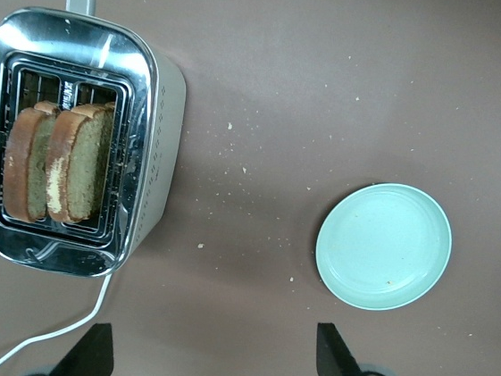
For it to be horizontally centred in the picture, the toaster would have to travel to the right.
To come in line with the gripper, the toast slice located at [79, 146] has to travel across the image to the right.
Vertical direction in the photo, the toast slice to the toaster: up.
